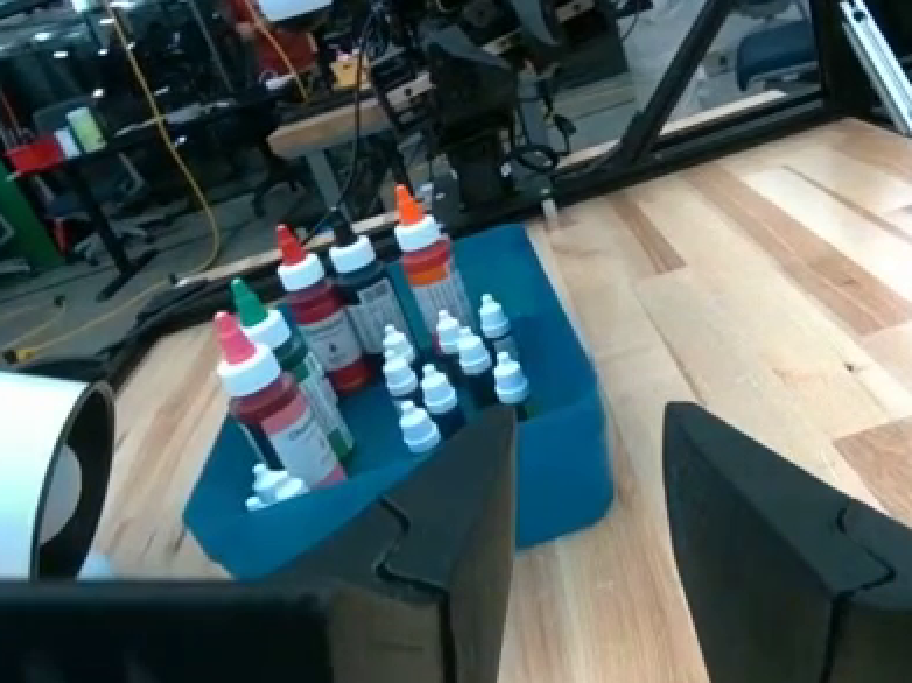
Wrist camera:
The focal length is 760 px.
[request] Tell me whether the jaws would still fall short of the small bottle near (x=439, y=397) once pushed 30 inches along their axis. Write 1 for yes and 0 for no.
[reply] 0
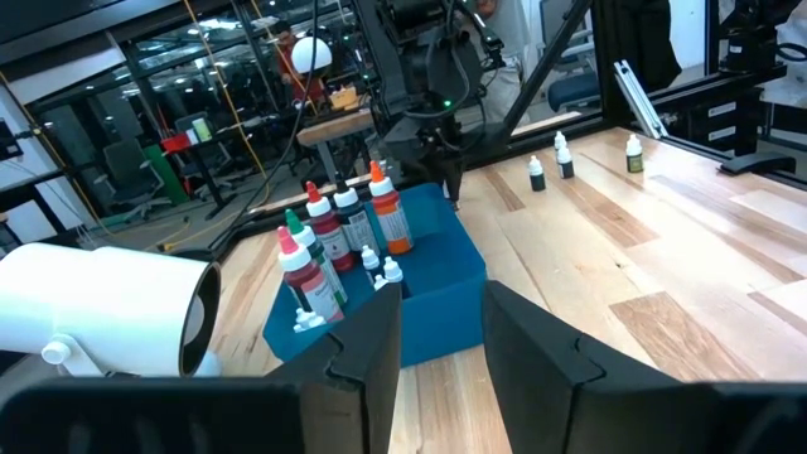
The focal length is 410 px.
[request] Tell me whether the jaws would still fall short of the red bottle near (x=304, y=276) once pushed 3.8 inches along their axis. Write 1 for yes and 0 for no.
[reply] 1
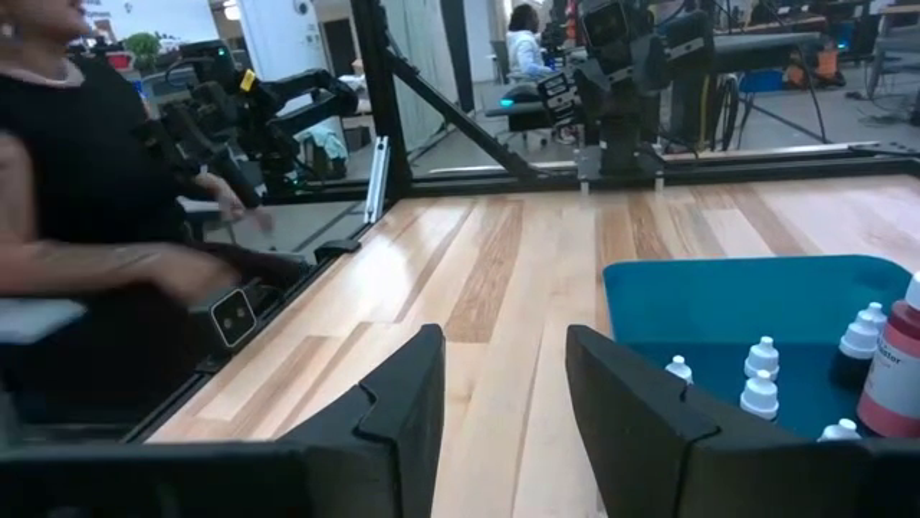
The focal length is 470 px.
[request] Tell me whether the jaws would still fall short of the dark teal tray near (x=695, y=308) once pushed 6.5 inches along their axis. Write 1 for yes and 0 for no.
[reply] 1
